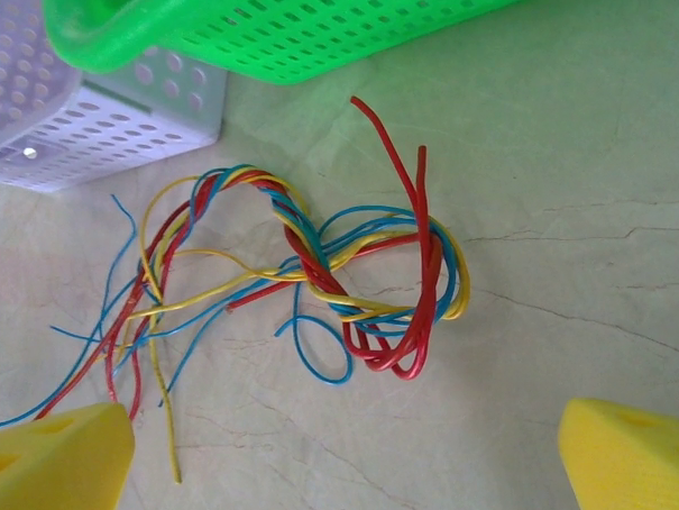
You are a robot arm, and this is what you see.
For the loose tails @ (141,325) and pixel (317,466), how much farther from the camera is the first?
7.9 centimeters
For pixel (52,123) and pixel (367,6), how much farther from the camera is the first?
6.4 centimeters
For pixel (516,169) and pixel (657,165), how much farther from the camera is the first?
2.4 centimeters
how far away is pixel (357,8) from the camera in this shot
14.6 centimeters
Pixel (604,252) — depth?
13.3 centimeters
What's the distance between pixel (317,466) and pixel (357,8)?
17.3 centimeters
